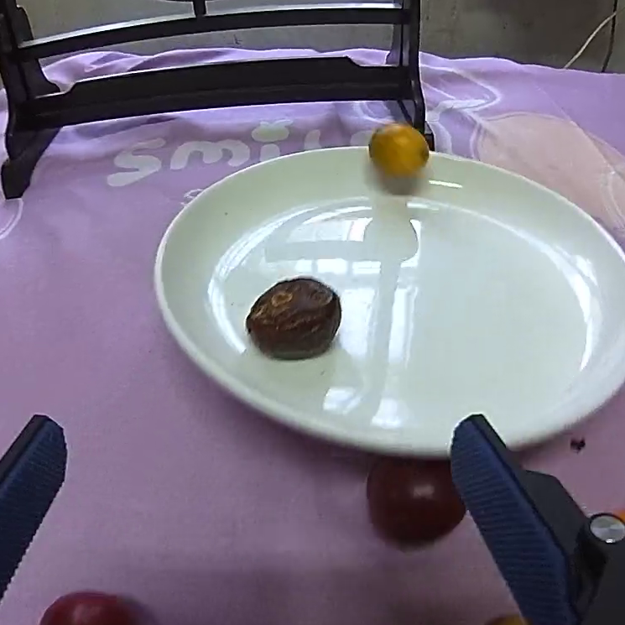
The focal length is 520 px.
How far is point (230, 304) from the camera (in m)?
0.280
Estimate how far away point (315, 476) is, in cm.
21.1
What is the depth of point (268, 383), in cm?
23.3
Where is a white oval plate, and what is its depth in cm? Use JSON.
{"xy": [485, 297], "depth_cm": 27.2}
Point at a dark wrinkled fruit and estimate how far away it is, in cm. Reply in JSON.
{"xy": [294, 320], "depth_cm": 22.4}
